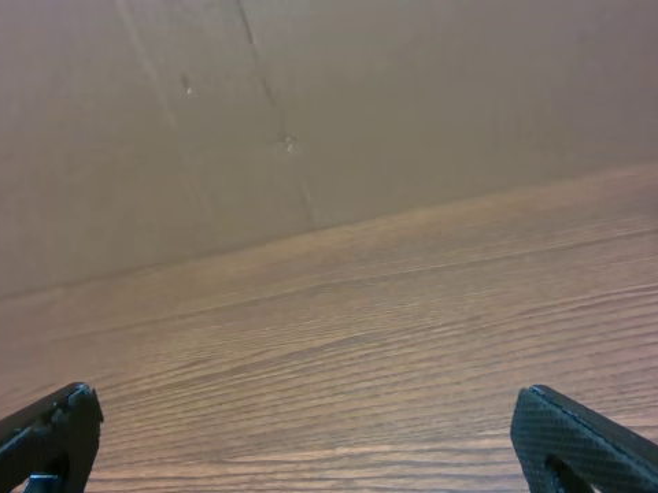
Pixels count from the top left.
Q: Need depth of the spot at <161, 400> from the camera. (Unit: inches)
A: Approximately 15.8 inches.
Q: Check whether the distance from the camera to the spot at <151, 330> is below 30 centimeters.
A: no
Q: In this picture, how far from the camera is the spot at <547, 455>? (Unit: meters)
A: 0.085 meters from the camera.
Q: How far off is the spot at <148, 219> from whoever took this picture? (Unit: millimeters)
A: It's about 661 millimeters away.
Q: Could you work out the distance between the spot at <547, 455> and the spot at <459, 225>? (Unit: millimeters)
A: They're about 483 millimeters apart.
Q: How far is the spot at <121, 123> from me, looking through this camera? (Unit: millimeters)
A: About 589 millimeters.
